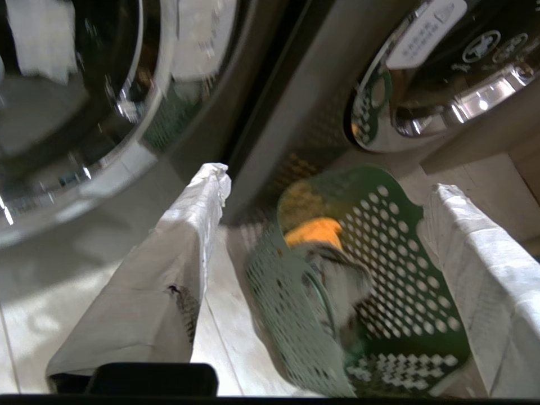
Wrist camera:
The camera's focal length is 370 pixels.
[INFO] the spot at pixel <158, 66> distance to camera: 11.9 in
[INFO] the spot at pixel <145, 140> z distance from camera: 14.7 in
[INFO] distance between the spot at pixel <145, 140> and the spot at pixel <363, 42>: 9.7 in
[INFO] measured depth of the spot at pixel <466, 102>: 24.8 in
